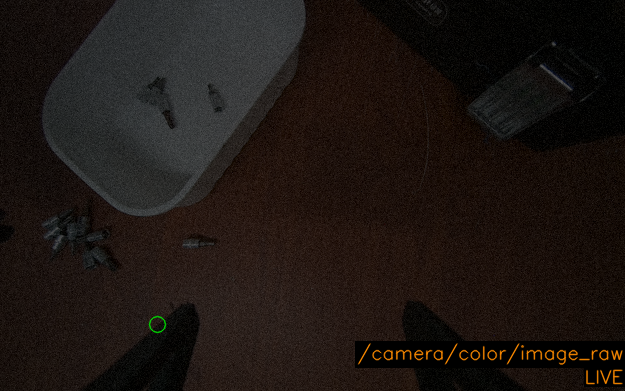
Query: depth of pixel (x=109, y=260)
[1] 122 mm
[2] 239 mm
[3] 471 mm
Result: [2] 239 mm
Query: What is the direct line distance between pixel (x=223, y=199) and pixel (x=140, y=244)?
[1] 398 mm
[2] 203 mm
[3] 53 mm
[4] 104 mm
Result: [4] 104 mm
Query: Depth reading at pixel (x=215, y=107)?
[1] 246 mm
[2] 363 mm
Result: [1] 246 mm
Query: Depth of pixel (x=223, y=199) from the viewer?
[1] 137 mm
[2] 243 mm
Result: [2] 243 mm
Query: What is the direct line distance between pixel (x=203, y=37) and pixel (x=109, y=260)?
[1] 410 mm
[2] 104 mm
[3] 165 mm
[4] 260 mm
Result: [4] 260 mm
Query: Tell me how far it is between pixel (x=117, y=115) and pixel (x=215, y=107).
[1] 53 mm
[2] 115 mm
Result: [2] 115 mm
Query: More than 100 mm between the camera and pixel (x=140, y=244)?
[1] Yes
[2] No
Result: [1] Yes
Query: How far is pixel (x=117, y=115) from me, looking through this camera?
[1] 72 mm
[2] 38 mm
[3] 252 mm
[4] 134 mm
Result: [3] 252 mm
